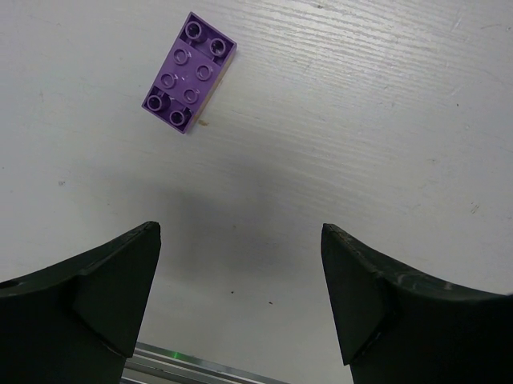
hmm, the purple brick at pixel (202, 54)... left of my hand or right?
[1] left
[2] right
[1]
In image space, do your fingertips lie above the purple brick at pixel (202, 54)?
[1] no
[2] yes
[1]
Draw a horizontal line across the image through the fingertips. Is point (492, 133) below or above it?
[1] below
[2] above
[2]
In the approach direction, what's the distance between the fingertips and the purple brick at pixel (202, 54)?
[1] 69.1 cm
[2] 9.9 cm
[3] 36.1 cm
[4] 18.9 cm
[2]
